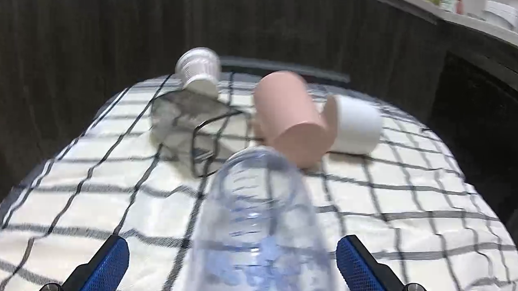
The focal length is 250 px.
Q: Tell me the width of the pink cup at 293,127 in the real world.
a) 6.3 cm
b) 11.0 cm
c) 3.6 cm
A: a) 6.3 cm
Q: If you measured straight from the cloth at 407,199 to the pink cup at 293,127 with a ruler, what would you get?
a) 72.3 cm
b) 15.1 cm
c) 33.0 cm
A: b) 15.1 cm
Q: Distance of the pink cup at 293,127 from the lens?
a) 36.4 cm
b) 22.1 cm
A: b) 22.1 cm
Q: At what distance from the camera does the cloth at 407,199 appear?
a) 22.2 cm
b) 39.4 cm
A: a) 22.2 cm
